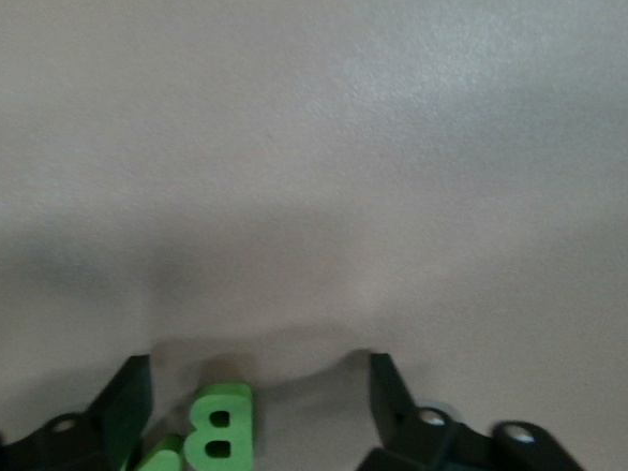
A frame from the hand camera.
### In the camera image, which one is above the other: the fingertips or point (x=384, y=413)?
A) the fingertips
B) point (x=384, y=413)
A

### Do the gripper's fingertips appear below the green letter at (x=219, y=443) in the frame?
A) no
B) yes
A

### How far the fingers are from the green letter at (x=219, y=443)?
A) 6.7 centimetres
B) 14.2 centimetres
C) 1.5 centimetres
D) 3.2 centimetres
D

